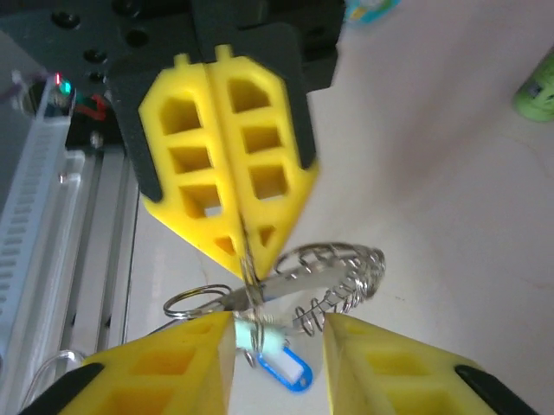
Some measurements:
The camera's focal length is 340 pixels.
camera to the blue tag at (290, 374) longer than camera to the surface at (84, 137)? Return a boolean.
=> false
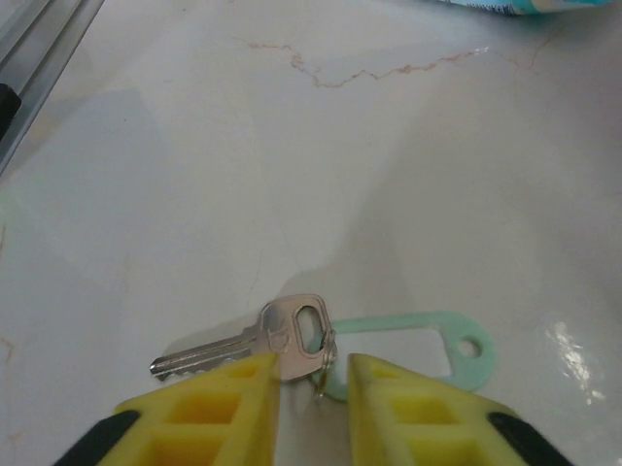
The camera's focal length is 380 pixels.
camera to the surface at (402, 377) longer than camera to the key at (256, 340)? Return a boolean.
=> false
